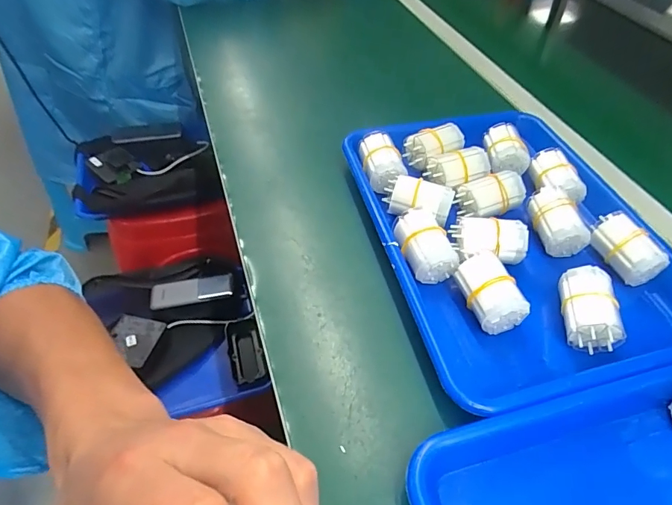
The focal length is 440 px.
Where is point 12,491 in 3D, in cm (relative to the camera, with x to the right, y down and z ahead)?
(-24.9, 18.5, 35.7)

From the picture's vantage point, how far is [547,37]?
184.5cm

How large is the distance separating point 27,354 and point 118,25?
2.763 feet

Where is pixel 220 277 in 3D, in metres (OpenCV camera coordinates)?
(-0.192, 0.042, 0.749)

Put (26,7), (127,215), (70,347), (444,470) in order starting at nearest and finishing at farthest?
(444,470)
(70,347)
(127,215)
(26,7)

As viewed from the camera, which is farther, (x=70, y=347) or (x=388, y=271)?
(x=388, y=271)

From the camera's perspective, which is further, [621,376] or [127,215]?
[127,215]

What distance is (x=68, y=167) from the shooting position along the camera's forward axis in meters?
1.18

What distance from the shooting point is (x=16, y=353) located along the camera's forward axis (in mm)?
305

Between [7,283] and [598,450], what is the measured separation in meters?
0.43

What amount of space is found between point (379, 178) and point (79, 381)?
0.29 metres

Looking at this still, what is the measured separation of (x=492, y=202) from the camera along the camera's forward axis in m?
0.41

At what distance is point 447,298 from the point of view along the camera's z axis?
36.7 cm

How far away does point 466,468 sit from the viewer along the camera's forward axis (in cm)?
26.9

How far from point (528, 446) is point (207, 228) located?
69.9 cm

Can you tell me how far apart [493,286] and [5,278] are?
0.36 metres

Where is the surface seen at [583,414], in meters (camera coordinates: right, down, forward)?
(0.167, 0.109, 0.282)

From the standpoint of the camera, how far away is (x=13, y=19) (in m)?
0.95

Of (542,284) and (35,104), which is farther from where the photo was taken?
(35,104)

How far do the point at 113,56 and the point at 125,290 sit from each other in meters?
0.55

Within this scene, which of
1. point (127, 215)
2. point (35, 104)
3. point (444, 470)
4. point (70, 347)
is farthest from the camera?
point (35, 104)

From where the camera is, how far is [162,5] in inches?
33.06

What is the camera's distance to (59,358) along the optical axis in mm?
283
